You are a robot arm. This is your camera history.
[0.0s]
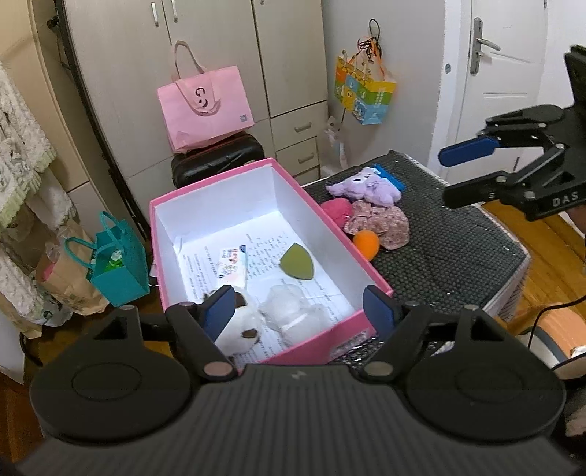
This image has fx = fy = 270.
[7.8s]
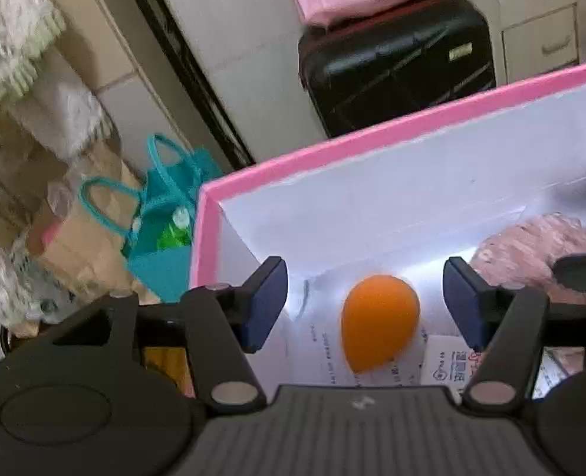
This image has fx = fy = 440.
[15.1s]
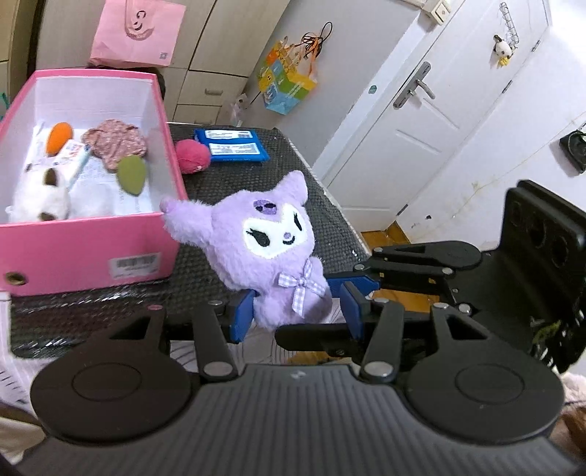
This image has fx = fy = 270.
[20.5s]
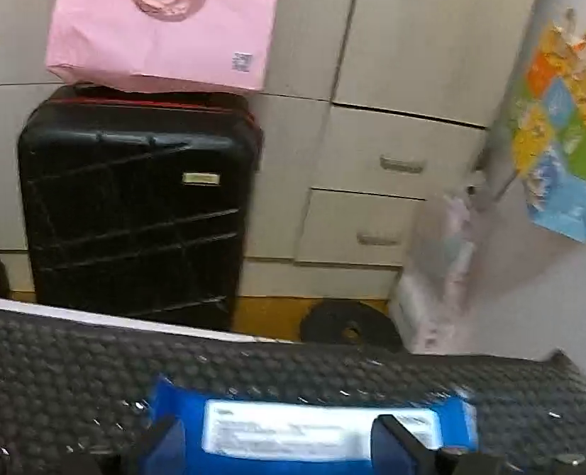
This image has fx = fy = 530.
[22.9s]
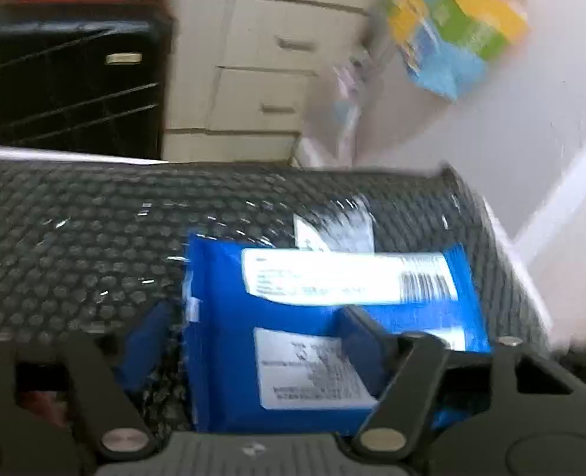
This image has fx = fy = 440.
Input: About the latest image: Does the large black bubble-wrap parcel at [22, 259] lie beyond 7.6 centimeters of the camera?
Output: Yes
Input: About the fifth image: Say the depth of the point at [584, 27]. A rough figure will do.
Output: That's 45 centimeters.
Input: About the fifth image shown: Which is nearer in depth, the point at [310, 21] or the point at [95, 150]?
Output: The point at [95, 150].
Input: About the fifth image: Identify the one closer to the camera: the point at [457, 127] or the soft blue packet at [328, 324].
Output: The soft blue packet at [328, 324] sits closer.
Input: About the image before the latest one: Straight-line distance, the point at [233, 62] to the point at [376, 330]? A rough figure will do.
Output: ~73 centimeters
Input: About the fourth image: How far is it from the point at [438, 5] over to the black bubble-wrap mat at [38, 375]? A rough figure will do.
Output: Just about 88 centimeters.
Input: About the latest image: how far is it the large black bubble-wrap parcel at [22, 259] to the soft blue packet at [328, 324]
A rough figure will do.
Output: About 12 centimeters apart.
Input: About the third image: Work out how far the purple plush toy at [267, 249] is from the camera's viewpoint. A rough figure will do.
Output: Maybe 15 centimeters.
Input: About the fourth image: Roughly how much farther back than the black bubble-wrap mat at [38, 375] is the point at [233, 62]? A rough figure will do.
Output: Just about 51 centimeters.
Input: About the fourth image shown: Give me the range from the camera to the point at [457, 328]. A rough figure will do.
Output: Somewhere near 110 centimeters.
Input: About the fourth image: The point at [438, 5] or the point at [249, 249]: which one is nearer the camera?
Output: The point at [438, 5], I think.
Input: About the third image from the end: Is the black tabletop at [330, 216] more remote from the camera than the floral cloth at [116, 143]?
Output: Yes
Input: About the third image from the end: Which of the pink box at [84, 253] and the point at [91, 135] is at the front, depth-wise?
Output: The pink box at [84, 253], by the look of it.
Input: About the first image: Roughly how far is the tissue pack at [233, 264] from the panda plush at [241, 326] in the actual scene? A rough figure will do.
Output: About 12 centimeters, straight-line.
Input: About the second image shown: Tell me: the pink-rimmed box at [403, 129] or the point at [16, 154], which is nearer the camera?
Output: Closer: the pink-rimmed box at [403, 129]
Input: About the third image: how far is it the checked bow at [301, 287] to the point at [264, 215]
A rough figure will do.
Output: They're about 5 centimeters apart.
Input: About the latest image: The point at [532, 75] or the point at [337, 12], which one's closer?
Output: The point at [532, 75] is closest.
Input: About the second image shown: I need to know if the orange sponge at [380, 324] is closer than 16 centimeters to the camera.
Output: No
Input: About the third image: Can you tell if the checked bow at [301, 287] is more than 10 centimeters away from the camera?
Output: Yes
